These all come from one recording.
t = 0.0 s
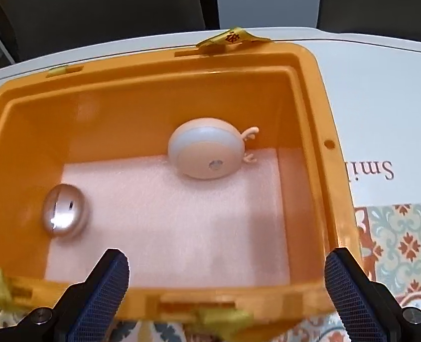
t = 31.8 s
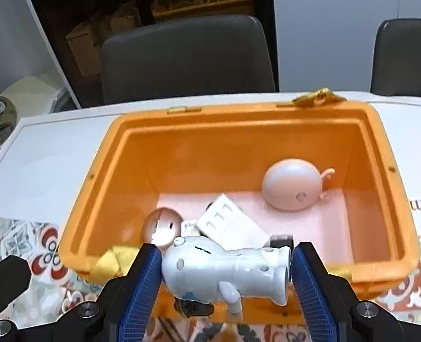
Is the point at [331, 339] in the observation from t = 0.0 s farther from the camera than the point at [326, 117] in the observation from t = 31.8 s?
no
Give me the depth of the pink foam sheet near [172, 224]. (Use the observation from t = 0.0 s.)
30.8 cm
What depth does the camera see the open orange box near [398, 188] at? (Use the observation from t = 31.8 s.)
22.1 cm
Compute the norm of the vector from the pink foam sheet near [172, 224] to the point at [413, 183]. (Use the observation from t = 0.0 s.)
27.8 cm
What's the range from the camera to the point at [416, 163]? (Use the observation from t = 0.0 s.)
31.8 cm
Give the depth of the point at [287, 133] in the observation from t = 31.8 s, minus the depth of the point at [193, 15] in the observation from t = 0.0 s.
-18.1 cm
